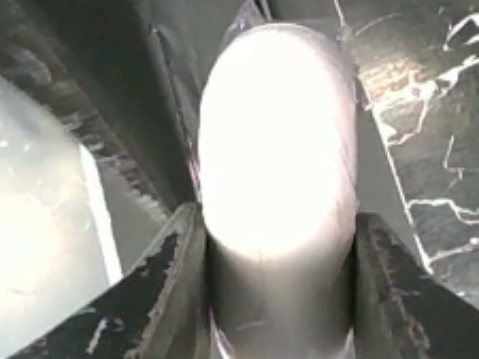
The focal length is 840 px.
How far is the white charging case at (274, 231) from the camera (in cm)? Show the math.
Actual span ≈ 2.2 cm
Edges: (207, 231), (354, 231)
Apparent span = 354 - 207 = 147 px
Distance = focal length · actual span / apparent span = 840 · 2.2 / 147 = 12.6 cm
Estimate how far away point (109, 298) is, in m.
0.097
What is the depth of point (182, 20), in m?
0.480
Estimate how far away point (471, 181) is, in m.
0.406
